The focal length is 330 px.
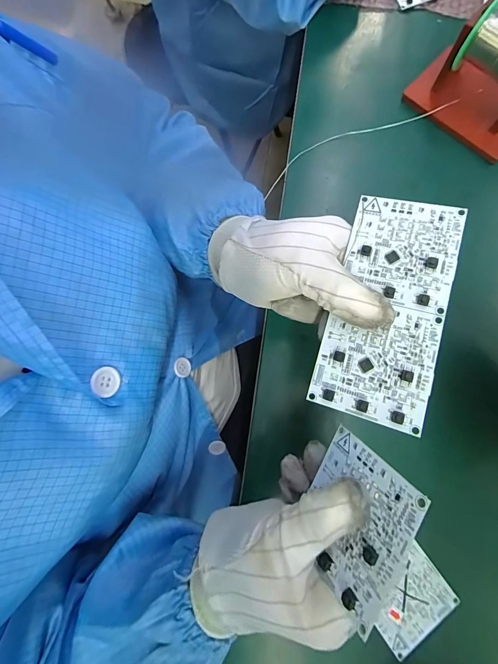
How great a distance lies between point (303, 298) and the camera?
0.753 ft

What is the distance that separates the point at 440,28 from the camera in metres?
0.36

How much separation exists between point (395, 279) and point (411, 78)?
1.121ft

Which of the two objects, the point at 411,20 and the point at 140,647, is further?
the point at 411,20

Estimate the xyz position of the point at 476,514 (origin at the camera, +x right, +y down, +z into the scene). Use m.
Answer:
(0.298, 0.231, 0.429)

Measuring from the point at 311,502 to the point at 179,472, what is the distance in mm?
234

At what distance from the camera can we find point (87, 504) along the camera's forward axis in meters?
0.23

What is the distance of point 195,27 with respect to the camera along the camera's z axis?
53.7cm

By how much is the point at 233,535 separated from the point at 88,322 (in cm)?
16.0

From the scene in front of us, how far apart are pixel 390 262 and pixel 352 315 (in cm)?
4.7

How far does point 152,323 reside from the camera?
25.6cm

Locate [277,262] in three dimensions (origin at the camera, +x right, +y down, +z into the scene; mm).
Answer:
(19, -47, 204)

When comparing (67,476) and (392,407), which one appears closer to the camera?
(392,407)

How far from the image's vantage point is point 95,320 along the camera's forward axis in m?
0.23

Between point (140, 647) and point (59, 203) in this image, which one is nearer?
point (59, 203)

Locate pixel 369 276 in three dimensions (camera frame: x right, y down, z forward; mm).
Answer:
(79, -38, 202)

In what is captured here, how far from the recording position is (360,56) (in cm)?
37.4

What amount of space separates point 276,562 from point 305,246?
0.18 metres

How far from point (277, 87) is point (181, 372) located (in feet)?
1.99

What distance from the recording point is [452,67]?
1.009 feet

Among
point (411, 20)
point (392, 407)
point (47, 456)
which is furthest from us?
point (411, 20)

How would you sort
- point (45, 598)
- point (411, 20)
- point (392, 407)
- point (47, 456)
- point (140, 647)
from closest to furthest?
point (392, 407) → point (47, 456) → point (140, 647) → point (45, 598) → point (411, 20)

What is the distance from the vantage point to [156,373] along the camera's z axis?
0.882 feet
